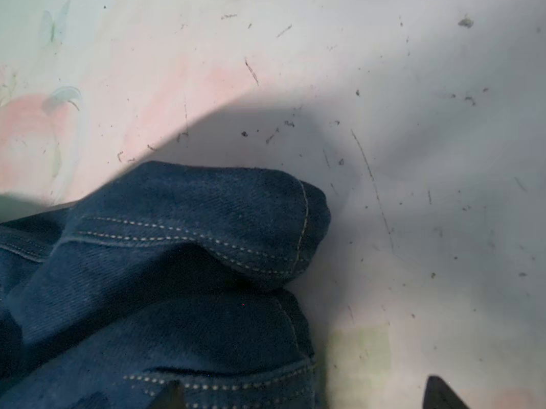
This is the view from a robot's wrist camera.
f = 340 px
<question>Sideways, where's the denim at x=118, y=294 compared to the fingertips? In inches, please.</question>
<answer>2.9 in left</answer>
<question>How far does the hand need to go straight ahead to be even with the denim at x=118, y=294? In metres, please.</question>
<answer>~0.051 m</answer>
